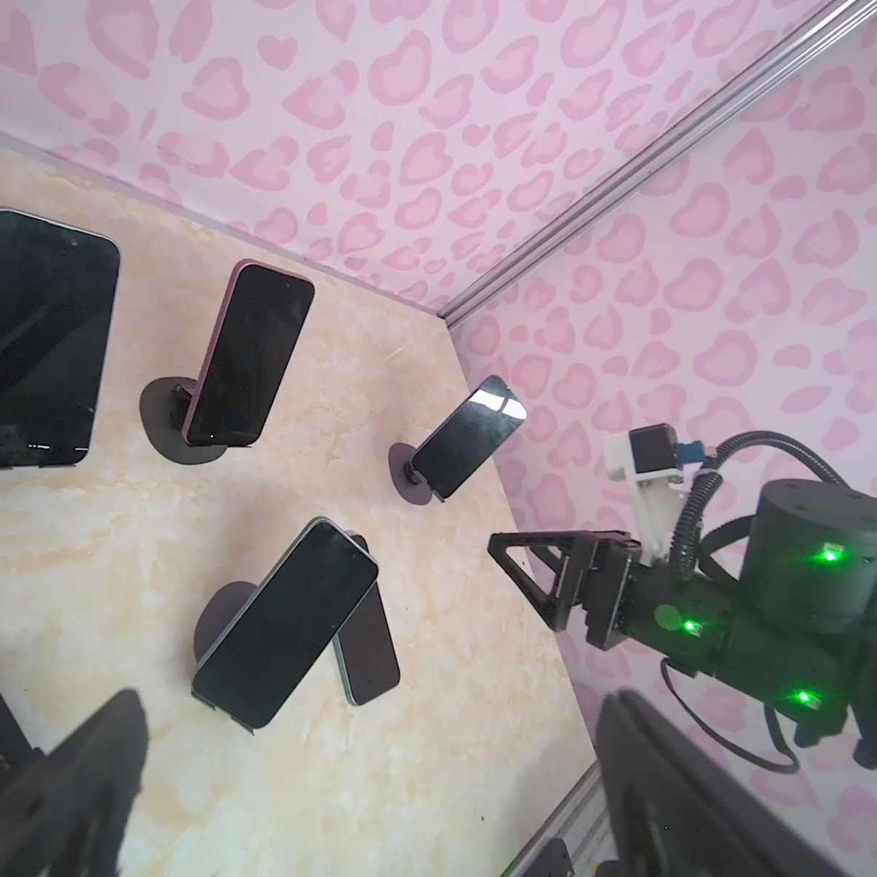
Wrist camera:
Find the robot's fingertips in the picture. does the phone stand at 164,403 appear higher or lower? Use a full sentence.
In the picture, the phone stand at 164,403 appears higher than the robot's fingertips.
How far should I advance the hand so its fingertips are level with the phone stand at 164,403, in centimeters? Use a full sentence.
Measured along the approach axis, the fingertips are short of the phone stand at 164,403 by 34.9 cm.
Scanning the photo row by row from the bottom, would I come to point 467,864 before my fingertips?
Yes.
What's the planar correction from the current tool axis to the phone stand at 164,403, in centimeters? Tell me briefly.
It's 18.2 cm to the left and 8.5 cm down.
